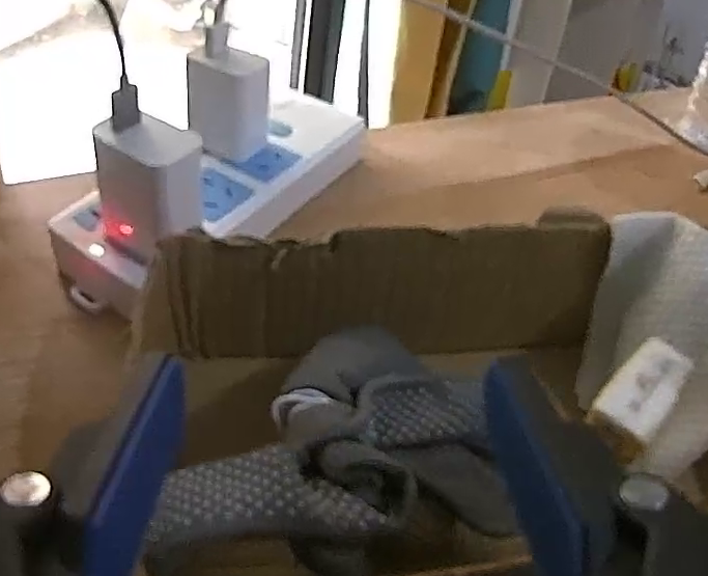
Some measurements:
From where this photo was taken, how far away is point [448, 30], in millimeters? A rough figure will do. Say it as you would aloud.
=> nine hundred eighty-eight millimetres
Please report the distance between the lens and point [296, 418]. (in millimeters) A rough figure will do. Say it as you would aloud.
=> one hundred seventy-four millimetres
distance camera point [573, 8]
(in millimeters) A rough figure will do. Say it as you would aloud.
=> one thousand two hundred forty-four millimetres
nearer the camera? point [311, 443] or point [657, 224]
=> point [311, 443]
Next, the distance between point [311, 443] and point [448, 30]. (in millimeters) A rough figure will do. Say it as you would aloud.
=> nine hundred sixty-two millimetres
